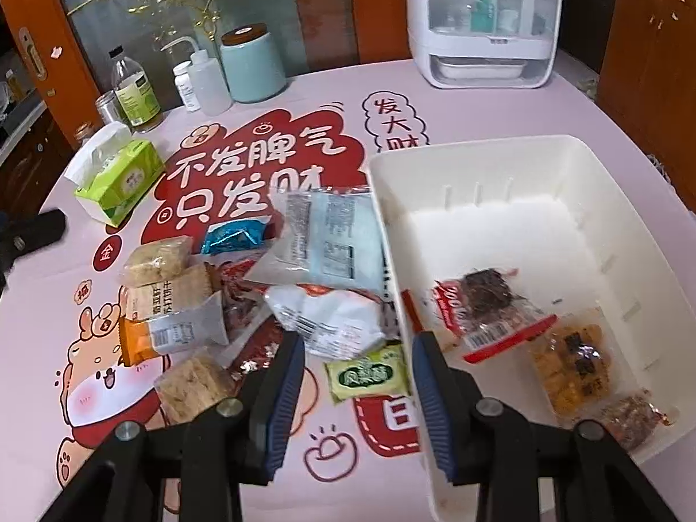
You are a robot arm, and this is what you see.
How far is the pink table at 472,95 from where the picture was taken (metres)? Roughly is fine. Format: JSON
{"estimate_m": 0.54}
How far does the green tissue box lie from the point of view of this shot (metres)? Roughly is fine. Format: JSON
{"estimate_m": 0.42}
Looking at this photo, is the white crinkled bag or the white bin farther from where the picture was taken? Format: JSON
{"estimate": "white bin"}
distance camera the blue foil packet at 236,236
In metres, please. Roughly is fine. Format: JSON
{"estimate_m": 0.37}
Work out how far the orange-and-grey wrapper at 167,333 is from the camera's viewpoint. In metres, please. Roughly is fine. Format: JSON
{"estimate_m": 0.30}
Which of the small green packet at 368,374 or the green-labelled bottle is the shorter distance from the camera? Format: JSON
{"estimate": "small green packet"}
